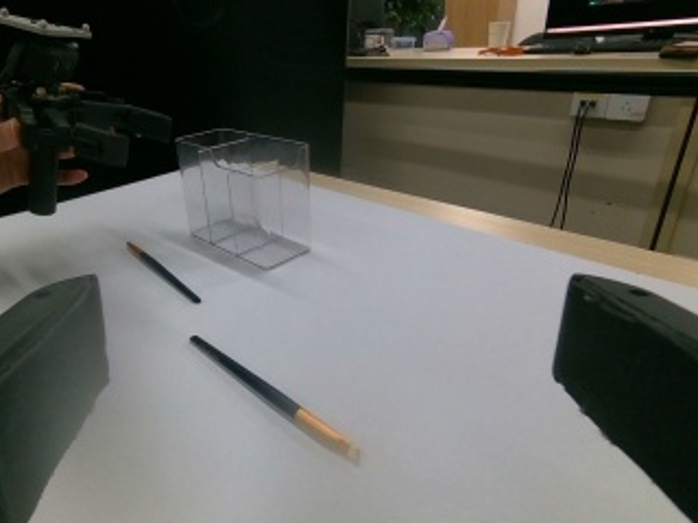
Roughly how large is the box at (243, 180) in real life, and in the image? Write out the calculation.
Real size ~ 12.6 cm
Opposite edges: (243, 131), (243, 258)
Apparent size = 258 - 131 = 127 px
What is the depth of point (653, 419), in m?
0.062
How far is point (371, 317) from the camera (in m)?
0.343
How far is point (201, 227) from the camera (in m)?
0.473
